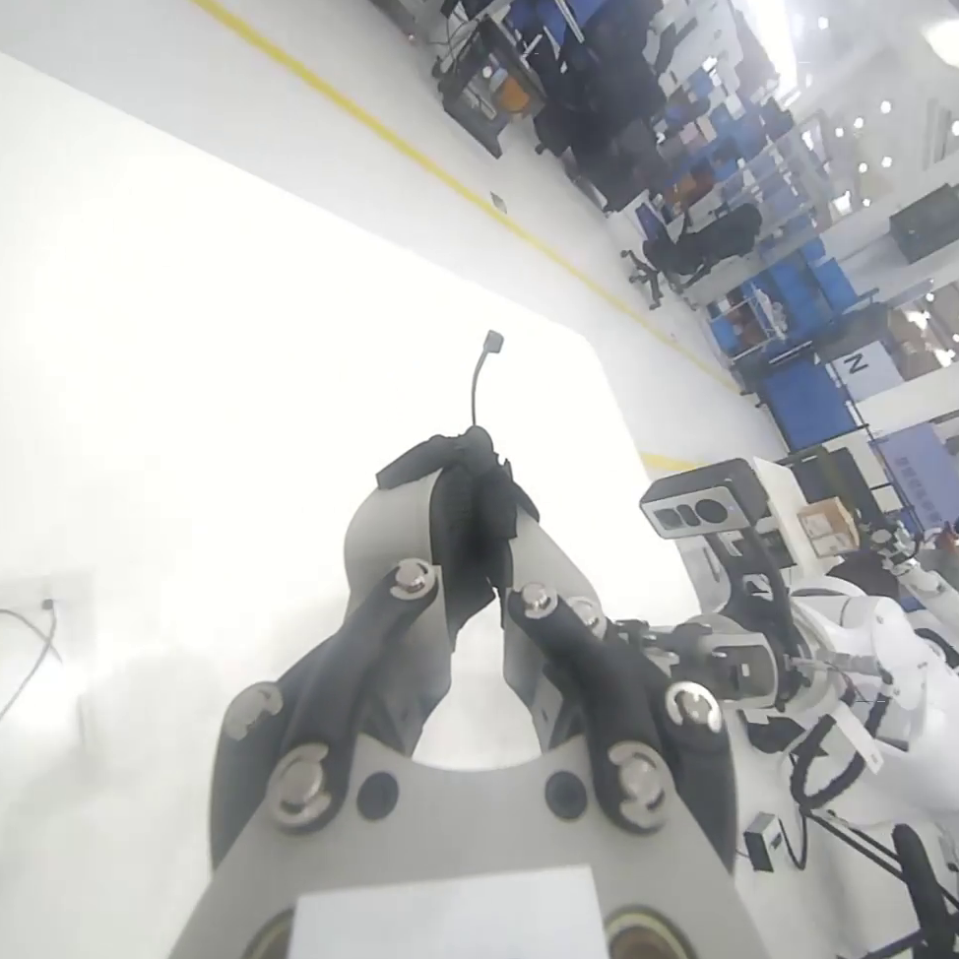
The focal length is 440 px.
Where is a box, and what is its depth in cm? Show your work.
Location: (828, 524)
Edge pixels: (820, 501), (838, 554)
Apparent span = sqrt((838 - 820)**2 + (554 - 501)**2) = 56 px
True span ~ 26.3 cm
Depth = focal length * true span / apparent span = 440 * 26.3 / 56 = 206.6 cm
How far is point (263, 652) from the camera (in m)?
0.277
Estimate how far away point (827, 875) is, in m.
2.298
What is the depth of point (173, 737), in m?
0.233
